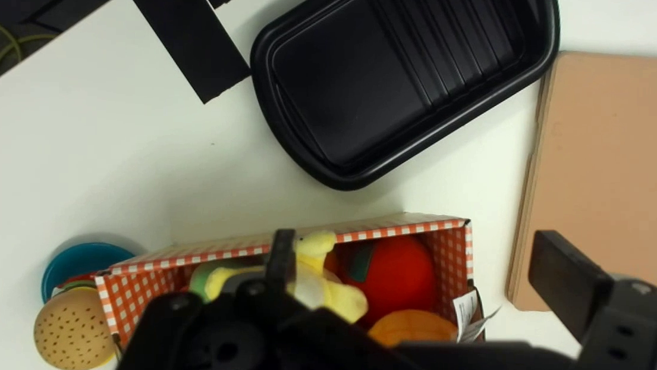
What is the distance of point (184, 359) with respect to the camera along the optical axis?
9.2 centimetres

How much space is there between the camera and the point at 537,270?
0.503 ft

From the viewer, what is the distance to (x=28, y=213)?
1.234ft

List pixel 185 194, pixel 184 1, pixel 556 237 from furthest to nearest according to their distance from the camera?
pixel 185 194 → pixel 184 1 → pixel 556 237

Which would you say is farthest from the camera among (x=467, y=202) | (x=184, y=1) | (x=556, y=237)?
(x=467, y=202)

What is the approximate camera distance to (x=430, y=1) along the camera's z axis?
1.216 feet

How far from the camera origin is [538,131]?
1.315 feet

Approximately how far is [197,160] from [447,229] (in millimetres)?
220

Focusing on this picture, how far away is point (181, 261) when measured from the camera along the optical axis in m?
0.298

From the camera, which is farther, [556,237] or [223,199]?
[223,199]

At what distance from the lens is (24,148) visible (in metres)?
0.364

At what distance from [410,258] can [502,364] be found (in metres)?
0.255

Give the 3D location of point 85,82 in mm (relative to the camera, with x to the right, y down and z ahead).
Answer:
(-199, -84, 358)

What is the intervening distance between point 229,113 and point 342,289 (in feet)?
0.590

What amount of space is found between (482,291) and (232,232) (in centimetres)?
25.7

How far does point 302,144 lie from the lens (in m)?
0.361

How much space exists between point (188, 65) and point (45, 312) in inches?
8.82

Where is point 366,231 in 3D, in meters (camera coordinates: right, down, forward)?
(0.027, 0.033, 0.313)

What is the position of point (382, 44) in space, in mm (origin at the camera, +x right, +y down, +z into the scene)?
(46, -120, 375)

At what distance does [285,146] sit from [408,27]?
146mm

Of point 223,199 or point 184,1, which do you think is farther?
point 223,199

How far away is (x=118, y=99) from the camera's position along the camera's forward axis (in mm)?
364
